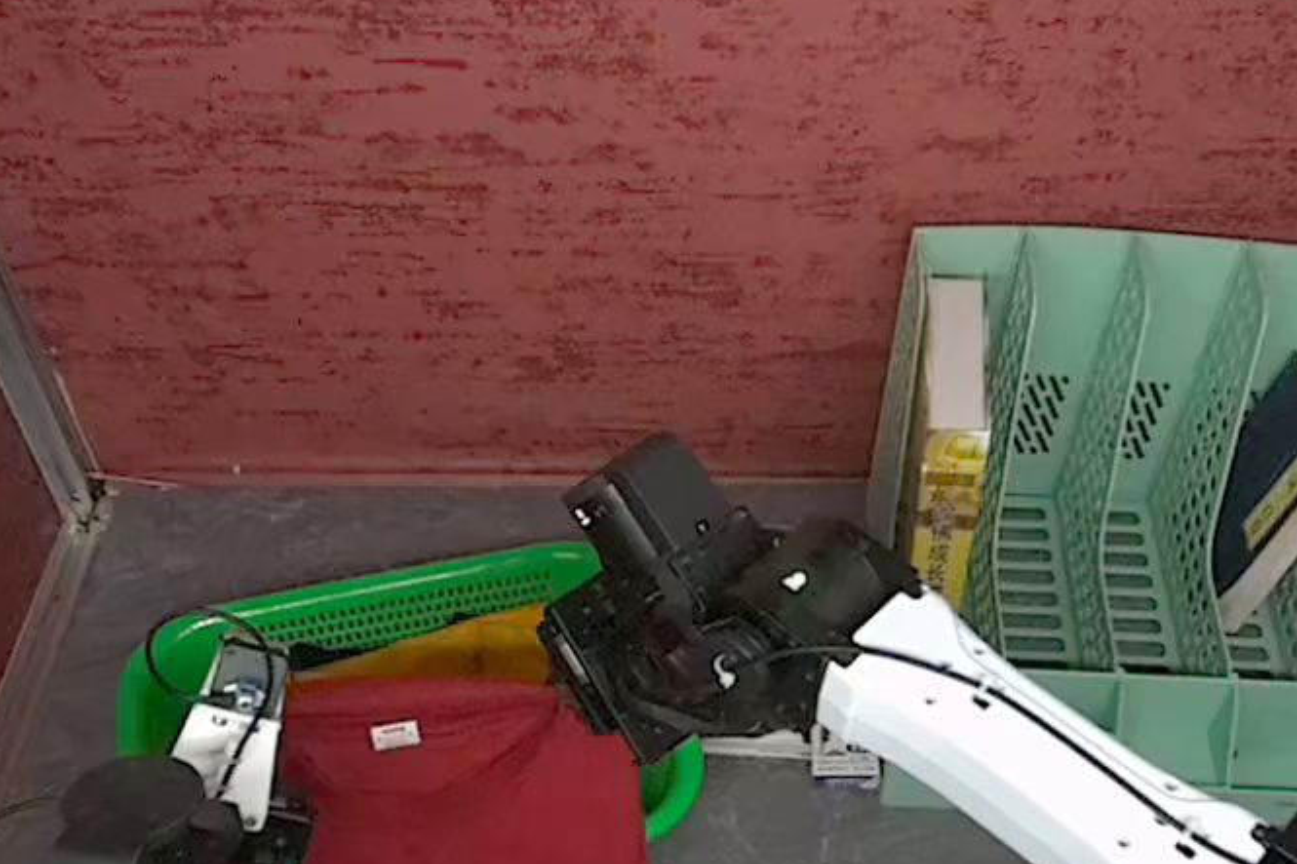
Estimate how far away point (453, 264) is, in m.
1.093
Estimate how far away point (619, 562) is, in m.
0.670
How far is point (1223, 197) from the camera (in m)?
1.044
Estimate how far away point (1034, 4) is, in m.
0.926
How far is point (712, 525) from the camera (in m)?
0.653
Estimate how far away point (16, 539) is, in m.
1.182
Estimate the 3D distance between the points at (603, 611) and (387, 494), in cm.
53.0
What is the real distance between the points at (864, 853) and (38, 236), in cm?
77.8
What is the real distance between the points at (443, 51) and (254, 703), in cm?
53.2
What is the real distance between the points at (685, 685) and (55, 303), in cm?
72.2
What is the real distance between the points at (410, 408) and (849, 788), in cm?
50.2
